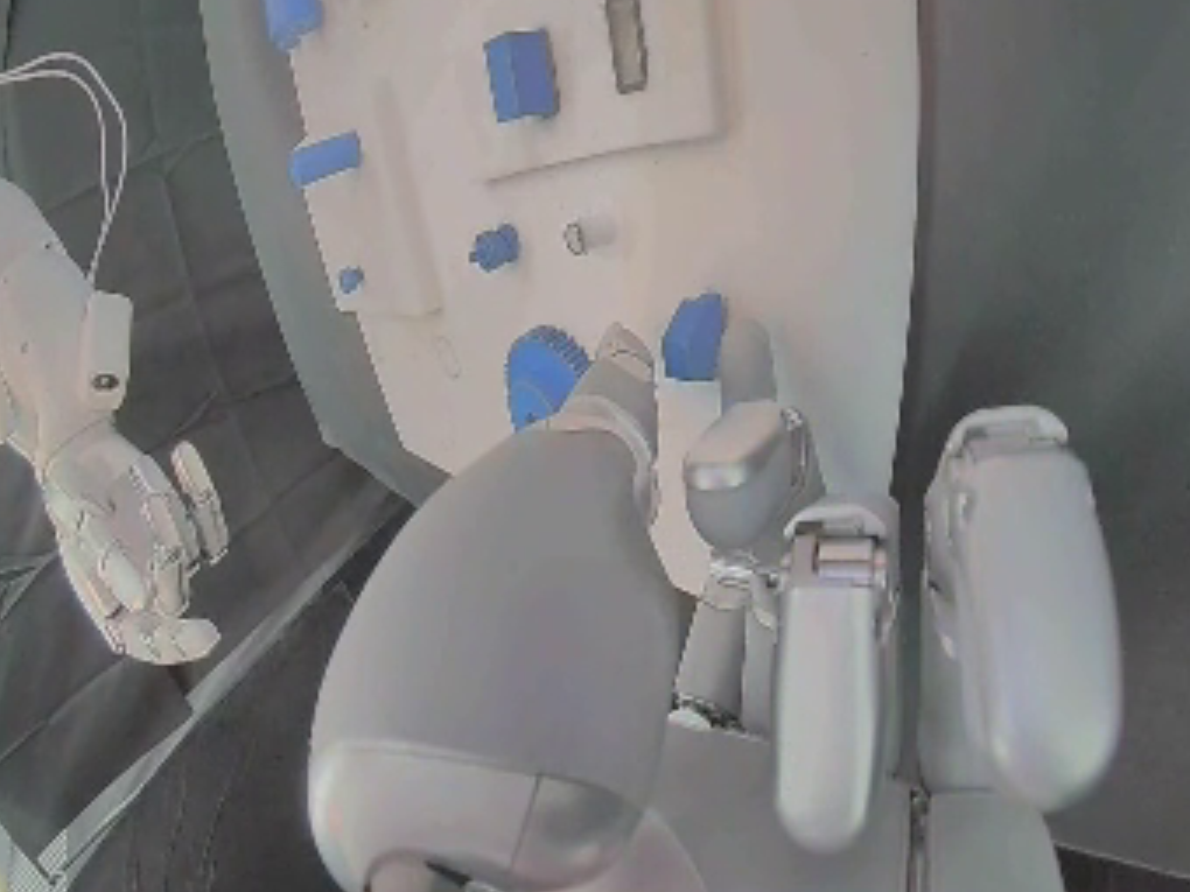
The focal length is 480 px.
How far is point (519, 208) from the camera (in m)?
0.18
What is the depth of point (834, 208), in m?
0.11
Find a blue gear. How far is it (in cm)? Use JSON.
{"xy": [544, 362], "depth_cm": 19.3}
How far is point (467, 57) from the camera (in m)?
0.15
